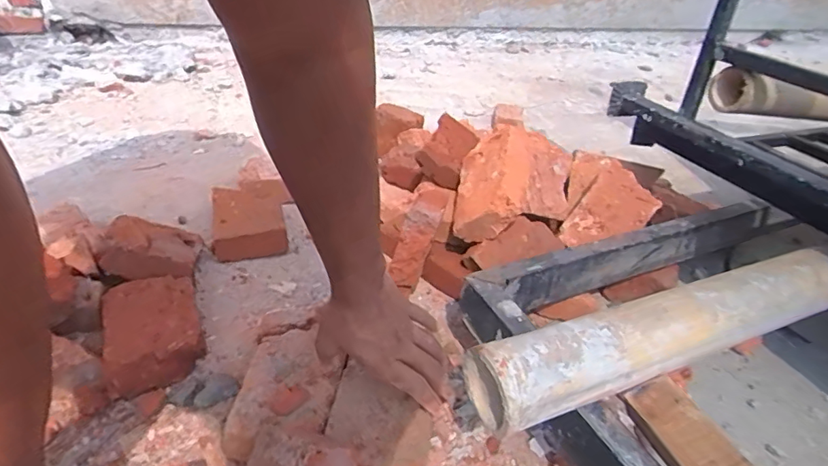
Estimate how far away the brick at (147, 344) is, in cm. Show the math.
Opposite edges: (153, 277), (153, 389)
Real size ≈ 14.1 cm
Size in the image = 389 − 277 = 112 px
Focal length ≈ 530 px
Distance = focal length × real size / size in the image = 530 × 14.1 / 112 = 66.7 cm
